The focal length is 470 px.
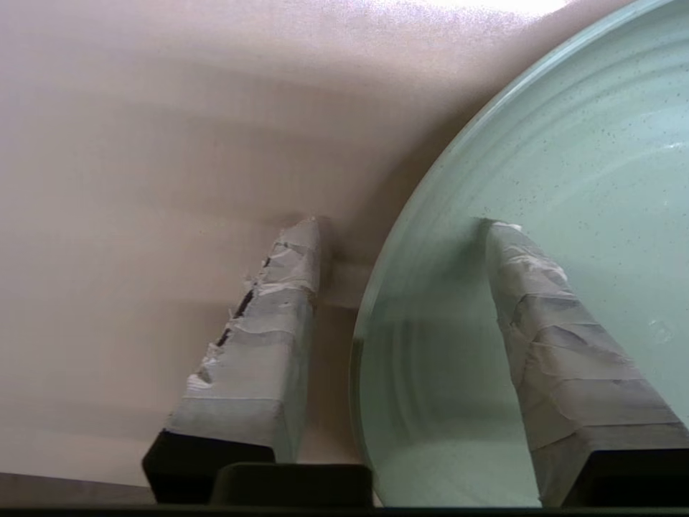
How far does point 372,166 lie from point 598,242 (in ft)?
0.266

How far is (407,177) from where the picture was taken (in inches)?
5.42

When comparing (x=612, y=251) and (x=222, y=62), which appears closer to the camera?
(x=222, y=62)

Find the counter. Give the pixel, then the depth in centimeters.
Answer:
(85, 215), 14.0 centimeters

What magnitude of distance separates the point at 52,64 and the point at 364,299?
106mm

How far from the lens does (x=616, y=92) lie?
5.19 inches

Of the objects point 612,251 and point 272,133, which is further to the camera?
point 612,251

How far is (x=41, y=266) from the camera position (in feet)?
0.477

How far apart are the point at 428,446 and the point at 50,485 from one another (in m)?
0.139

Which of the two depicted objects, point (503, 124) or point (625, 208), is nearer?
point (503, 124)

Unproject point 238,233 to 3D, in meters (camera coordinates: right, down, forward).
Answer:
(-0.032, -0.007, 0.143)

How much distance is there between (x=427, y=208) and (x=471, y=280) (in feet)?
0.114

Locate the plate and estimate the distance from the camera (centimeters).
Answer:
(623, 237), 15.2 centimeters

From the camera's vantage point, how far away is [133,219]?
0.140m

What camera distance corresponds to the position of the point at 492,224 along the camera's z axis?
142 millimetres

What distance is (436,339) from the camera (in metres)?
0.157

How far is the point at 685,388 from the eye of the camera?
17.3cm

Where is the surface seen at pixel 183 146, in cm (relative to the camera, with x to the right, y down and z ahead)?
(-4.5, -3.1, 13.3)

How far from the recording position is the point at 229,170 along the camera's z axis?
136 mm
